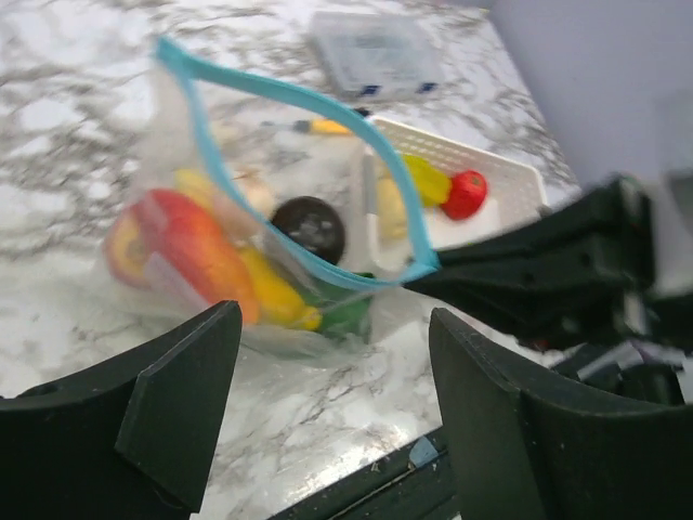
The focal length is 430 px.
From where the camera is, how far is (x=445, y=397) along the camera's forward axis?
0.413ft

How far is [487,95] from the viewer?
31.64 inches

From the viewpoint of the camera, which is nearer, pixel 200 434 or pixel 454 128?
pixel 200 434

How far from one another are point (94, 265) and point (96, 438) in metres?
0.398

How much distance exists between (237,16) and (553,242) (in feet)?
1.918

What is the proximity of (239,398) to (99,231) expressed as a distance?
21.8 centimetres

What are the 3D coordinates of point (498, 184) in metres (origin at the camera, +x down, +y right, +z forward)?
(-0.125, 0.232, 0.656)

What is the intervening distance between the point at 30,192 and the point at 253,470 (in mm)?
344

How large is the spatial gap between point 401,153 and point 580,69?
48.8 centimetres

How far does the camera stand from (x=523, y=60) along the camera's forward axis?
0.890 m

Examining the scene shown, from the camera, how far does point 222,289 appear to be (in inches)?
10.85

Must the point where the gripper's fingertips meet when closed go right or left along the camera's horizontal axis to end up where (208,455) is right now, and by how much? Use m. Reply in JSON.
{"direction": "left", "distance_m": 0.034}

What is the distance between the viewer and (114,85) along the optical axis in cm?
48.4

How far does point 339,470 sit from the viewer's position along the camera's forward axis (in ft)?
1.424

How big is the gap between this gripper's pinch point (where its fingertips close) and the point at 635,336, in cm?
13.8

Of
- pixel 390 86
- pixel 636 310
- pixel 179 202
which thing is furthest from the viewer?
pixel 390 86

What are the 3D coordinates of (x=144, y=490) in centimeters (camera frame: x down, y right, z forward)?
(4.5, -4.1, 8.3)

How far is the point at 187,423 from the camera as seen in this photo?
105 millimetres

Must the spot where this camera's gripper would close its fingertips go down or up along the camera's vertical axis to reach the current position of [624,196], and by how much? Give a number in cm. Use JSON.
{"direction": "up", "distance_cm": 5.1}

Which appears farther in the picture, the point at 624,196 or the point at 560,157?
the point at 560,157

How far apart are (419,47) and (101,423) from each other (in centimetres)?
76.2

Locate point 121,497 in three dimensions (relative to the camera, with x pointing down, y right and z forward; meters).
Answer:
(0.043, -0.042, 0.077)

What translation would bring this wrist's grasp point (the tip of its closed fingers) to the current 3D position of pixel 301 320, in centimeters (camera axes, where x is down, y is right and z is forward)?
(2.0, -2.8, 15.2)

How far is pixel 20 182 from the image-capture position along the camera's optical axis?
40.5 cm

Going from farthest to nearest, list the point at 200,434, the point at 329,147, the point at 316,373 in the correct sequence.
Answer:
the point at 329,147
the point at 316,373
the point at 200,434

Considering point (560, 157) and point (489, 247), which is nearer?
point (489, 247)

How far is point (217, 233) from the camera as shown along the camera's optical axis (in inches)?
11.15
